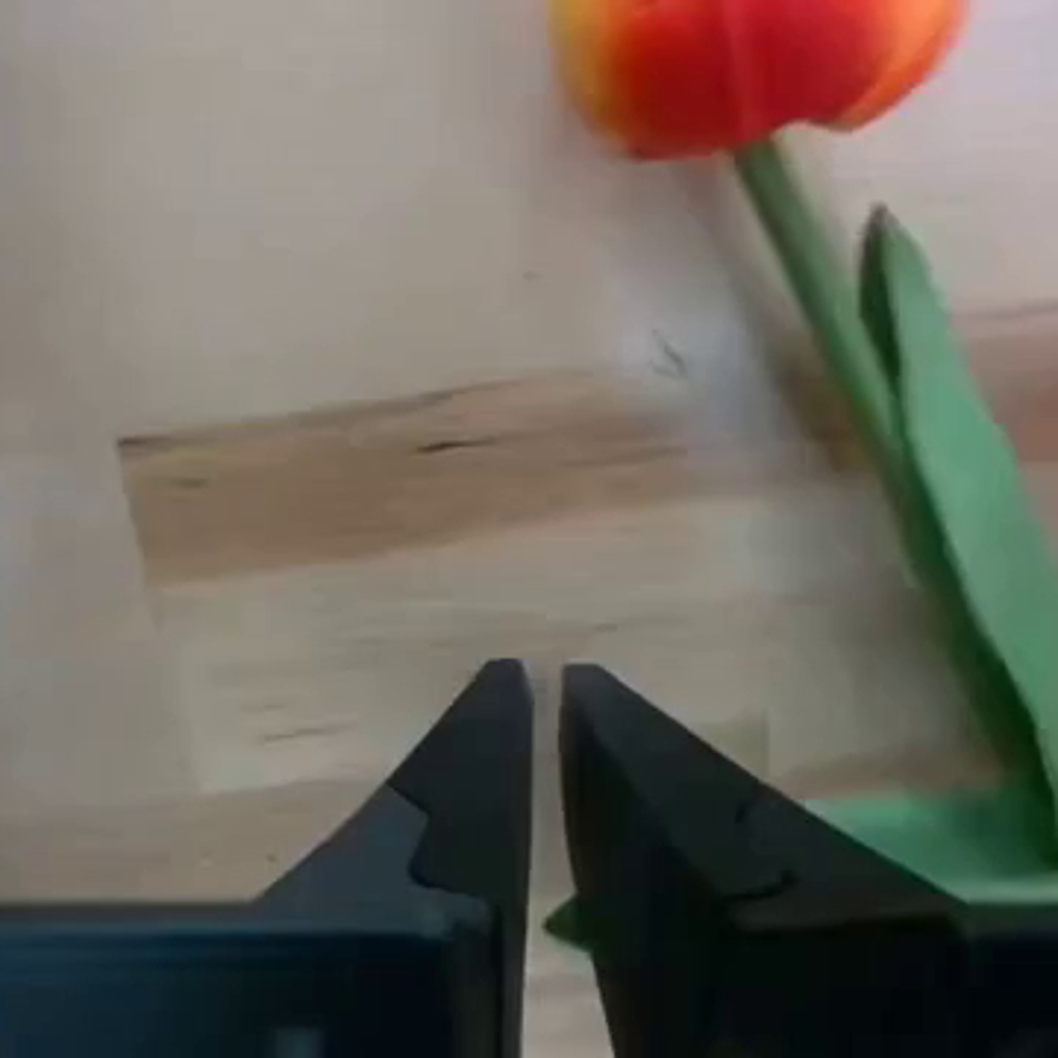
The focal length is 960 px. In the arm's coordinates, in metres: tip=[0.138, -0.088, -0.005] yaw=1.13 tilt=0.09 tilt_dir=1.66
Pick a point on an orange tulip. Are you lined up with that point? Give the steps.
Orange tulip: pixel (692, 72)
Where the gripper would land: (549, 704)
Error right in the picture ≈ 0.008 m
Error up in the picture ≈ 0.063 m
Picture right, in the arm's axes = (cos(yaw), sin(yaw)) = (cos(1.13), sin(1.13)) = (0.427, 0.904)
Picture up, in the arm's axes = (-sin(yaw), cos(yaw)) = (-0.904, 0.427)
Move = error right · picture right + error up · picture up = 0.008 · (0.427, 0.904) + 0.063 · (-0.904, 0.427) = (-0.054, 0.034) m
Target = tip + move = (0.138, -0.088) + (-0.054, 0.034) = (0.084, -0.054) m
Distance to move = √((-0.054)² + 0.034²) = 0.064 m
Lined up (within 0.02 m)? 0.064 ≥ 0.02, so no
